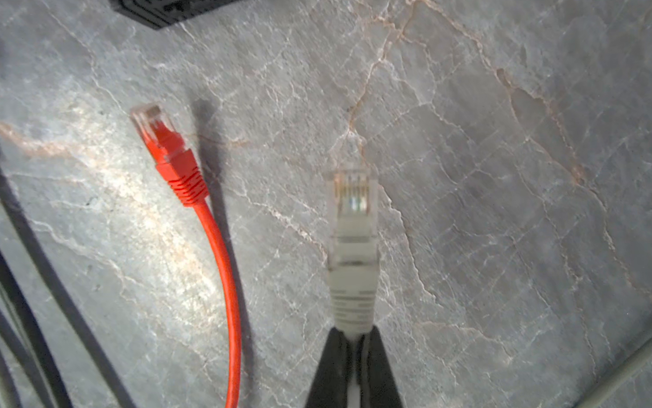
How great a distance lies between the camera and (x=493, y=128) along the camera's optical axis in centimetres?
14.5

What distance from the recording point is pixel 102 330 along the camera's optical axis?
0.170 m

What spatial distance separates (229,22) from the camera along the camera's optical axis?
0.439 ft

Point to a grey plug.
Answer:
(352, 212)

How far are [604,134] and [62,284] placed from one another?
287 millimetres

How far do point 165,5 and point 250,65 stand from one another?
3.7 cm

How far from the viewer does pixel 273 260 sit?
0.161m

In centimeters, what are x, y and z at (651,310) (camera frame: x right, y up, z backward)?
(19.5, -6.0, -17.0)

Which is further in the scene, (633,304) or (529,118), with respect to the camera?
(633,304)

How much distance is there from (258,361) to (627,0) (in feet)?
0.854

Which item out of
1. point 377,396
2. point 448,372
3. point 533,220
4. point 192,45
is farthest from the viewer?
point 448,372

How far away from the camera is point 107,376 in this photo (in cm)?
17.5

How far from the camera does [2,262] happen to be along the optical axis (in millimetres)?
150

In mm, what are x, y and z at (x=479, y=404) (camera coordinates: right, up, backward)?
(91, -110, -182)

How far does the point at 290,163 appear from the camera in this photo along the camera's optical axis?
0.149 meters

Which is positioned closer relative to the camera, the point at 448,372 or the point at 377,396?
the point at 377,396

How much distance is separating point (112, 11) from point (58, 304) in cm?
13.5

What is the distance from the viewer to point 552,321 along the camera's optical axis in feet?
0.560
